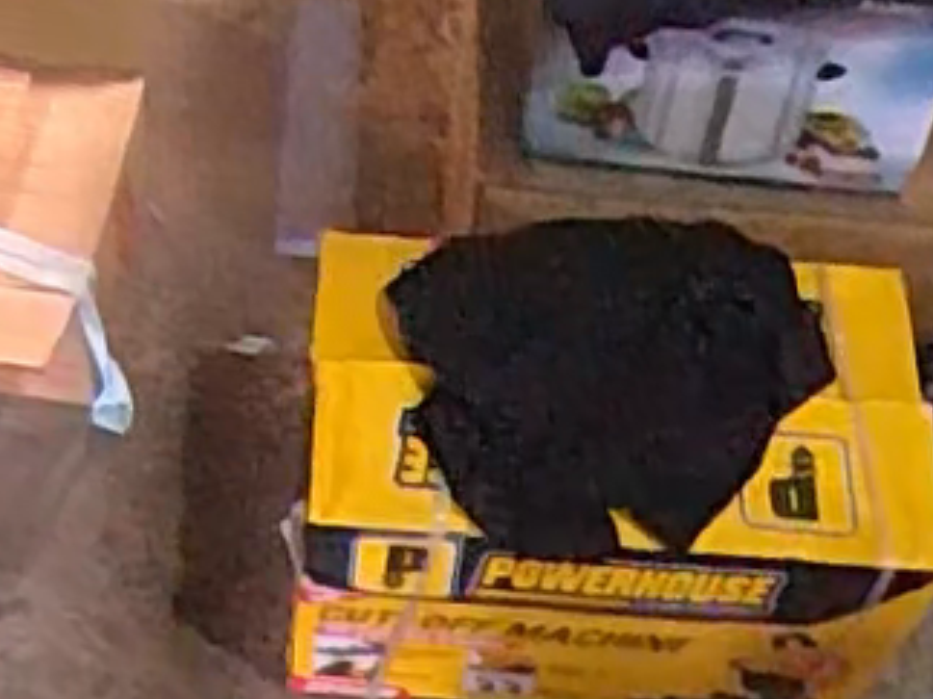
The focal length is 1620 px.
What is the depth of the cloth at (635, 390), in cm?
141.7
